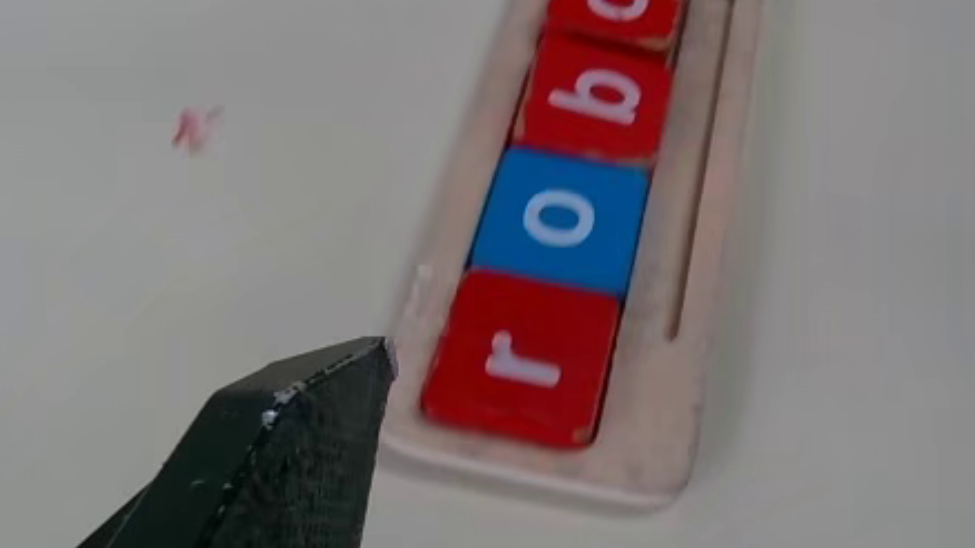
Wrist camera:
Tell me how wide the red block located at (x=524, y=346) is. Report lengths in cm.
3.0cm
Guess how far the red block located at (x=524, y=346) is from the lens. Report lengths in cm.
16.4cm
